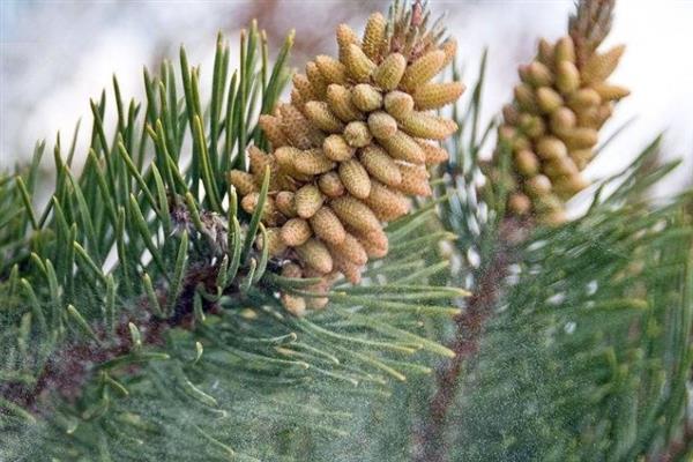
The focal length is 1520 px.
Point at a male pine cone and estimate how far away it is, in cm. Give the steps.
Position in the image: (557, 126)
Endpoints: (527, 214), (575, 45)
Size in the image = √((575 - 527)² + (214 - 45)²) = 176 px
True size ≈ 3.9 cm
Distance = focal length × true size / size in the image = 1520 × 3.9 / 176 = 33.7 cm
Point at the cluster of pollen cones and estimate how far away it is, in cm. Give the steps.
Position in the image: (351, 151)
Endpoints: (282, 302), (420, 10)
Size in the image = √((420 - 282)² + (302 - 10)²) = 323 px
True size ≈ 6.6 cm
Distance = focal length × true size / size in the image = 1520 × 6.6 / 323 = 31.1 cm
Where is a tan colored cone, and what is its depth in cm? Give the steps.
Position in the image: (429, 126)
Endpoints: (400, 123), (456, 129)
Size in the image = √((456 - 400)² + (129 - 123)²) = 56 px
True size ≈ 1.2 cm
Distance = focal length × true size / size in the image = 1520 × 1.2 / 56 = 32.6 cm
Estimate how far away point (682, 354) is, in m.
0.323
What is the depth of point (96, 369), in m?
0.327
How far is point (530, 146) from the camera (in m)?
0.341
